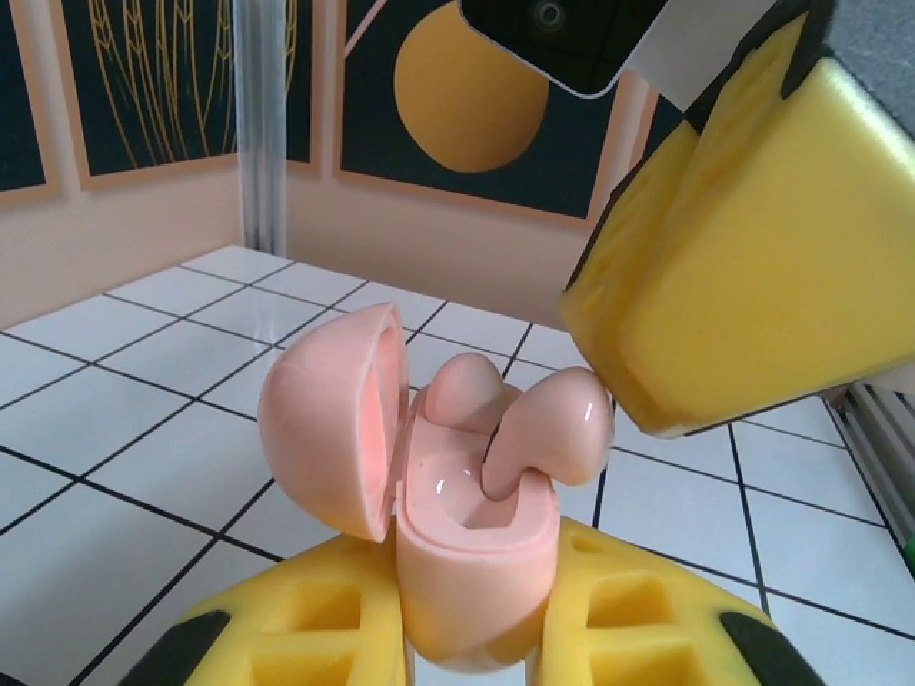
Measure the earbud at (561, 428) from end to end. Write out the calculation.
Actual size ≈ 1.8 cm
Opposite edges: (491, 442), (611, 419)
Size in pixels = √((611 - 491)² + (442 - 419)²) = 122 px
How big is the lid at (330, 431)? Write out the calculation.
Actual size ≈ 2.9 cm
Opposite edges: (323, 522), (341, 317)
Size in pixels = √((341 - 323)² + (522 - 317)²) = 206 px
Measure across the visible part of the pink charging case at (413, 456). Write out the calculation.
Actual size ≈ 4.8 cm
Opposite edges: (310, 332), (543, 612)
Size in pixels = √((543 - 310)² + (612 - 332)²) = 364 px
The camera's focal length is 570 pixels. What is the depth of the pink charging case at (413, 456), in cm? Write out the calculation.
Depth = focal length × actual size / size in pixels = 570 × 4.8 / 364 = 7.5 cm
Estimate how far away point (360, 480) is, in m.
0.07
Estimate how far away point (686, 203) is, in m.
0.07
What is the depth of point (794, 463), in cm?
45.3
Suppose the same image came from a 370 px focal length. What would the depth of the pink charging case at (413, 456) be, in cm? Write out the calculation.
Depth = focal length × actual size / size in pixels = 370 × 4.8 / 364 = 4.9 cm
